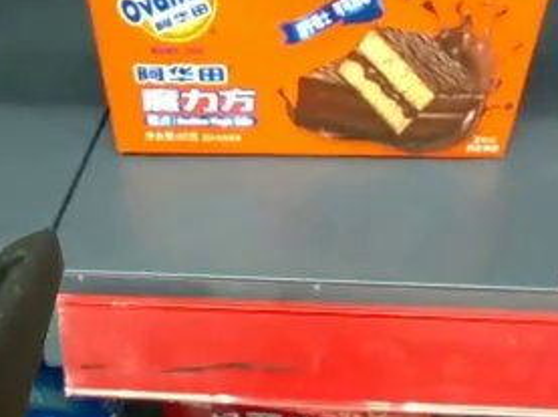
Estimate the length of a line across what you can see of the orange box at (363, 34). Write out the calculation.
Physical size ≈ 17.2 cm
Opposite edges: (95, 34), (536, 34)
Size in the image = 536 − 95 = 441 px
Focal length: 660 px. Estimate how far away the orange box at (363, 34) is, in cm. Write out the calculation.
Distance = focal length × physical size ÷ size in the image = 660 × 17.2 ÷ 441 = 25.7 cm
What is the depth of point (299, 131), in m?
0.288
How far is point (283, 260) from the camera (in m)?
0.248
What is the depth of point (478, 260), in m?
0.246
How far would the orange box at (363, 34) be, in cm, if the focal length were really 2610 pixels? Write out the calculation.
Distance = focal length × physical size ÷ size in the image = 2610 × 17.2 ÷ 441 = 101.8 cm
